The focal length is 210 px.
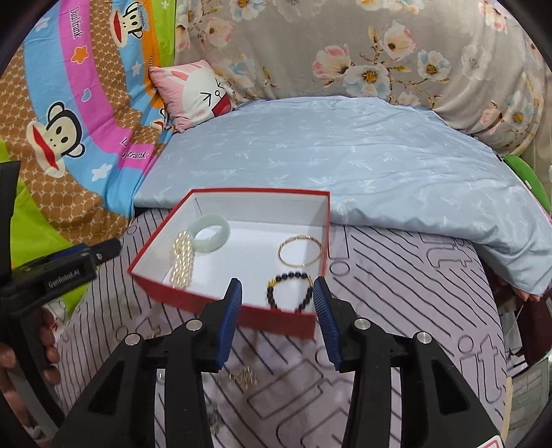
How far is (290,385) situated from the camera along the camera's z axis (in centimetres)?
17.0

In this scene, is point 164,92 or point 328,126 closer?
point 328,126

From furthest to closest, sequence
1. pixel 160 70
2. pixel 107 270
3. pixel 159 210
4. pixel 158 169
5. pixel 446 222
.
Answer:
pixel 160 70, pixel 158 169, pixel 159 210, pixel 107 270, pixel 446 222

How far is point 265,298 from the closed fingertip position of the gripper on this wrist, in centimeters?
12.8

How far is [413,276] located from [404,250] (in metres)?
0.048

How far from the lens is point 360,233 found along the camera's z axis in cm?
30.7

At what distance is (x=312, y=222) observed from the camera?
1.077 ft

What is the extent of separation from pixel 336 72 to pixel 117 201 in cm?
97.8

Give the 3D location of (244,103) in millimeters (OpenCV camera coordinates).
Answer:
(-169, -656, 945)

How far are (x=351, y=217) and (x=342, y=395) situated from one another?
0.786ft

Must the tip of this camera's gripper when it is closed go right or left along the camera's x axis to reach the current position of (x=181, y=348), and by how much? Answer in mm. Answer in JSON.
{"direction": "left", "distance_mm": 34}

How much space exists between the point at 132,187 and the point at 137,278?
32.2 centimetres

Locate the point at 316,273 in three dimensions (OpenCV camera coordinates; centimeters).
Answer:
(5.0, 5.3, 26.6)

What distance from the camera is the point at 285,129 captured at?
60.3 cm

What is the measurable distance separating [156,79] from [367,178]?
899 mm

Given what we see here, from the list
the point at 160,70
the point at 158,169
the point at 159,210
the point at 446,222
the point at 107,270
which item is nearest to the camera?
the point at 446,222

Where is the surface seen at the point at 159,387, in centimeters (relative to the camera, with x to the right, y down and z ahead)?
(-13.3, 17.7, 16.7)

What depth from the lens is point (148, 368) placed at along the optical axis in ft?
0.189

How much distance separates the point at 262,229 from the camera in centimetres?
33.9

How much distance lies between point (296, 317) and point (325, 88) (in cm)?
101.6

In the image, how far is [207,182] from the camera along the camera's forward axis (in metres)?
0.401

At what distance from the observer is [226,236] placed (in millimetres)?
326

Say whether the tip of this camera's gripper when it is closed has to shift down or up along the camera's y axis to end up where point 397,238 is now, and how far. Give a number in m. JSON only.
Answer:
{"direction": "up", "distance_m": 0.026}

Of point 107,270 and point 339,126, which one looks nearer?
point 107,270

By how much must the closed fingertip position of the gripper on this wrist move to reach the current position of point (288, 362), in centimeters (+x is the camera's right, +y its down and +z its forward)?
(1.0, 9.6, 5.9)

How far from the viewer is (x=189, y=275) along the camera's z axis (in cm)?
27.4

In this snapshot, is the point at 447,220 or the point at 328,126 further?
the point at 328,126
